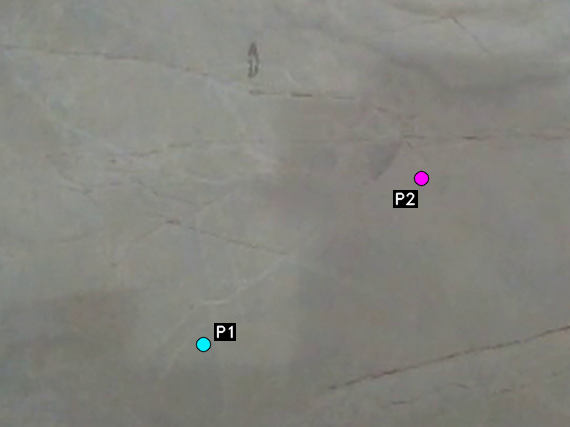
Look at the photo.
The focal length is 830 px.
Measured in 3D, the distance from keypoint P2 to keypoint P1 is 6 centimeters.
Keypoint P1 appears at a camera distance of 16 centimeters.
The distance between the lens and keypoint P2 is 18 centimeters.
